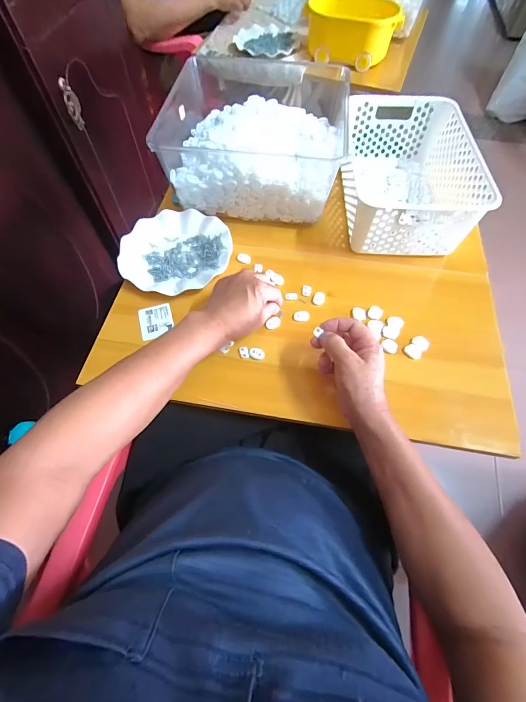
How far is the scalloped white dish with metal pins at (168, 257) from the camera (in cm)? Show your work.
Edges: (118, 253), (232, 253)
Actual span ≈ 19.4 cm
Span in pixels = 232 - 118 = 114 px
Focal length ≈ 330 px
Distance = focal length · actual span / span in pixels = 330 · 19.4 / 114 = 56.2 cm
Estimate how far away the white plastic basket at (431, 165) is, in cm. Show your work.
Edges: (420, 96), (420, 256)
Actual span ≈ 28.8 cm
Span in pixels = 256 - 96 = 160 px
Distance = focal length · actual span / span in pixels = 330 · 28.8 / 160 = 59.4 cm
